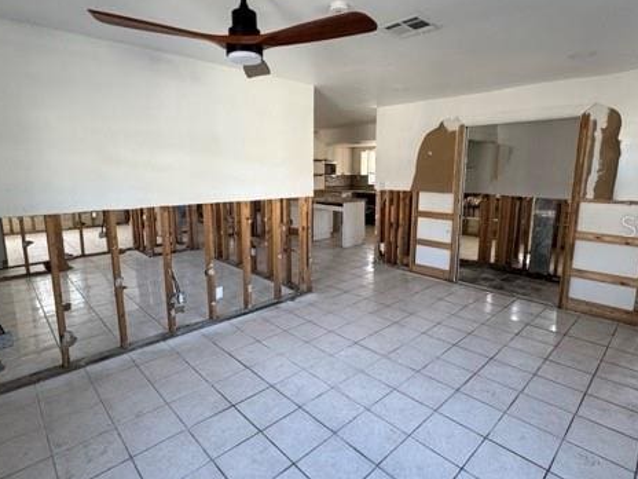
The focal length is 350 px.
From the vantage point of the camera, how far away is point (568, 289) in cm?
419

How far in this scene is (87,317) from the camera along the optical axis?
376 centimetres

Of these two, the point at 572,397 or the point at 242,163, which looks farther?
the point at 242,163

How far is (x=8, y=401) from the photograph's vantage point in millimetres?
2479

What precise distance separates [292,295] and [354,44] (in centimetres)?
292

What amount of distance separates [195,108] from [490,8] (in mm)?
2488

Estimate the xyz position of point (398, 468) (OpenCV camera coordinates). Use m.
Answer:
(0.43, 1.25, 1.97)

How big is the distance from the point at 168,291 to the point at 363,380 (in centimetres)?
200

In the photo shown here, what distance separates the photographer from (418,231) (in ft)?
18.0

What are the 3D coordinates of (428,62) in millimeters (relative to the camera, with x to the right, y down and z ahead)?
(1029, -1683, 3261)

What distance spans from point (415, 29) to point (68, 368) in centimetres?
378

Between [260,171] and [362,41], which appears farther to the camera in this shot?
[260,171]

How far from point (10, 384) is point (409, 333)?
3352mm

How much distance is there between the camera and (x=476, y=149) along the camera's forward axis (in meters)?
5.96

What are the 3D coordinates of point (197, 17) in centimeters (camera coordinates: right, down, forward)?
(-81, -147, 222)

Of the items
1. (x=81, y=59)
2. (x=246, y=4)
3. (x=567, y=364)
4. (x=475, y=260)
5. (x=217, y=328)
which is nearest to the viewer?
(x=246, y=4)

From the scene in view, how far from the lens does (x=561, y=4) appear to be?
2098 millimetres

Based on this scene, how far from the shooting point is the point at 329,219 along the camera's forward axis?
8120mm

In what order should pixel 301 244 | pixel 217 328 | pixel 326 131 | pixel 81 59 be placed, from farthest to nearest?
1. pixel 326 131
2. pixel 301 244
3. pixel 217 328
4. pixel 81 59

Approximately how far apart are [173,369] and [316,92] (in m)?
3.64

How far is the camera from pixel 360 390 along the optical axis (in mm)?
2630

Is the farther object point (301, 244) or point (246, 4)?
point (301, 244)

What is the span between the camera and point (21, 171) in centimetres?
244
